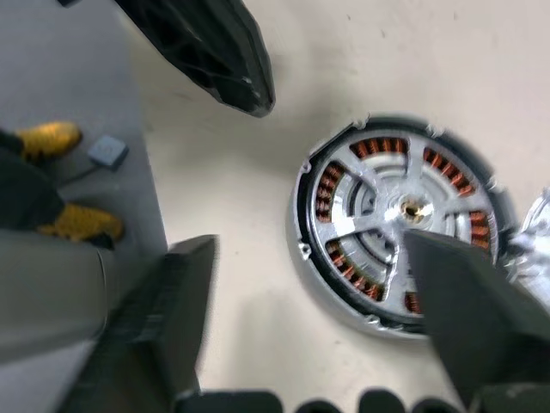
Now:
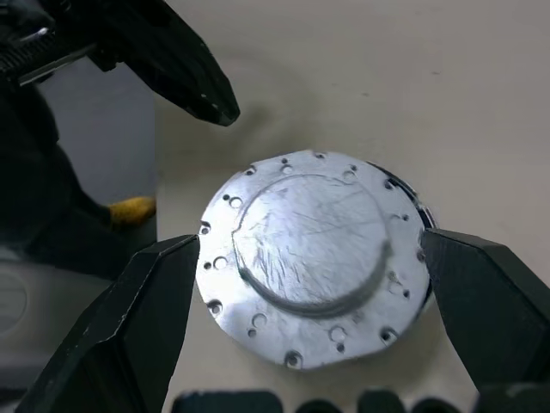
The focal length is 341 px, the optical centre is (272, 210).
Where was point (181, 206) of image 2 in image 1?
[188, 165]
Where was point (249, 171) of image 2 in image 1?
moved
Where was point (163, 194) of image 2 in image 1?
[162, 150]
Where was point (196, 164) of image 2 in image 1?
[197, 111]
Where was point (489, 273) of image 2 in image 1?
on the gripper
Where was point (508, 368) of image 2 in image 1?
on the gripper
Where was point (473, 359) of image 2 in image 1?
on the gripper
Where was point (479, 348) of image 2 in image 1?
on the gripper
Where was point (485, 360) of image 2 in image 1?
on the gripper
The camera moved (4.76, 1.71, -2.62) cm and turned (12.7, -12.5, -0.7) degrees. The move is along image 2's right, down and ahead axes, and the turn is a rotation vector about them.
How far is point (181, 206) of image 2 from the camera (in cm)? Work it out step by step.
In image 1: (188, 165)
Lens distortion: small
Without the rotation = (188, 165) rotated by (-12.7, 12.5, 0.7) degrees = (265, 241)
Parallax in x = 265 − 181 = 84 px
Pixels from centre = 265 − 272 = -7 px
Depth = (focal length × move right − pixels from centre × move ahead) ÷ parallax = (341 × 4.76 − (-7) × (-2.62)) ÷ 84 = (1623.16 − 18.34) ÷ 84 = 1604.82 ÷ 84 = 19.1 cm
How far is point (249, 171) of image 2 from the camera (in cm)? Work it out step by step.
In image 1: it moved, so can't triangulate
Estimated depth ≈ 15.1 cm
